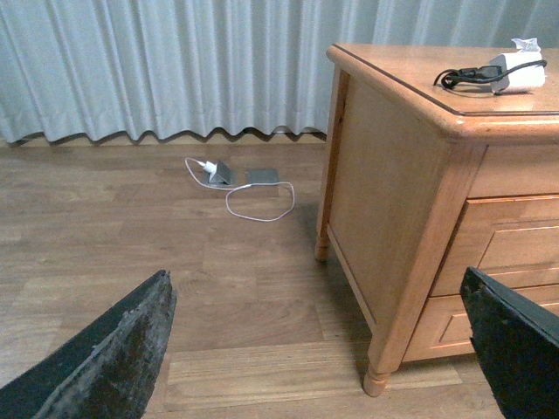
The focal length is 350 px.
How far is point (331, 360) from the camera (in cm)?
69.5
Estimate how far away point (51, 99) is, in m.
1.456
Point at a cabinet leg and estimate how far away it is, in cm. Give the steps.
Location: (376, 381)
Endpoints: (364, 378), (384, 387)
Apparent span = √((384 − 364)² + (387 − 378)²) = 22 px
Actual span ≈ 3.6 cm
Depth = focal length × actual span ÷ apparent span = 350 × 3.6 ÷ 22 = 57.3 cm
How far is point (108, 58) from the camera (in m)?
1.385
